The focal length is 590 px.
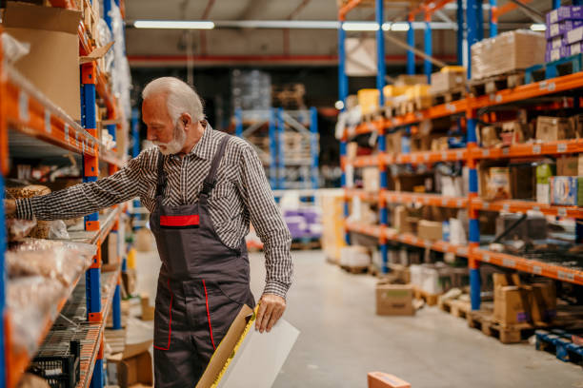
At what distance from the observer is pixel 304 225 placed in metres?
12.5

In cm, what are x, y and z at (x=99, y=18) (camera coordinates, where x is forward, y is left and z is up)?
(421, 136, 124)

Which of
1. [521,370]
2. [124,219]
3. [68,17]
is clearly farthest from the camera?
[124,219]

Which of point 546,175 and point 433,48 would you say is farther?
point 433,48

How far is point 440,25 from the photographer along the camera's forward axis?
645 inches

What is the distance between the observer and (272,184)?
1586 cm

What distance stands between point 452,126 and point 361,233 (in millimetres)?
2830

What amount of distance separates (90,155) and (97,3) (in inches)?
57.4

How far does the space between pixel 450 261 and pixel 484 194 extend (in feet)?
5.82

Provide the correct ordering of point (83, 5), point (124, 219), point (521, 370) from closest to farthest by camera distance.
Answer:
point (83, 5)
point (521, 370)
point (124, 219)

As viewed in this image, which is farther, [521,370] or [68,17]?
[521,370]

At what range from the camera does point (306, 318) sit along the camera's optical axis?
22.3ft

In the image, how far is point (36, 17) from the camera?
259 centimetres

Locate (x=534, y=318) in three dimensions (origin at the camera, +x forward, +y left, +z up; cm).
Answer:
(562, -231, -118)

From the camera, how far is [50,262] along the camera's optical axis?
1749mm

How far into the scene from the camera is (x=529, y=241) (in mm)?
6676

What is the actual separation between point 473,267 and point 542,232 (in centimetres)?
153

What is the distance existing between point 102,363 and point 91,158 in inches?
47.0

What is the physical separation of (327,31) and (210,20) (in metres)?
4.01

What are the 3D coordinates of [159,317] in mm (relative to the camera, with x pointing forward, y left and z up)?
(2715, 603, -564)

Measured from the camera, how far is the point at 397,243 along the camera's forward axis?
9.62 metres

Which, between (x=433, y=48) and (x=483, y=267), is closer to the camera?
(x=483, y=267)

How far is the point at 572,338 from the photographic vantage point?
4953 millimetres
